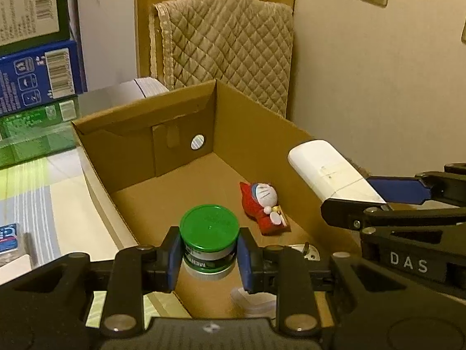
<question>What width must the gripper clear to close on the green lid at <208, 228>? Roughly is fine.</question>
<answer>28 millimetres.</answer>
<question>Say which is nearer to the lens: the white remote at <22, 265> or the cardboard box at <146, 175>.</question>
<answer>The white remote.</answer>
